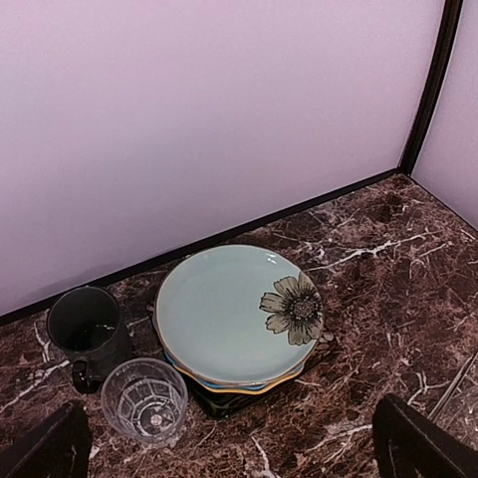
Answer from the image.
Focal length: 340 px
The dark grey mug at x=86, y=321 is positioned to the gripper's left.
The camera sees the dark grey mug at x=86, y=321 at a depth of forty-one centimetres.
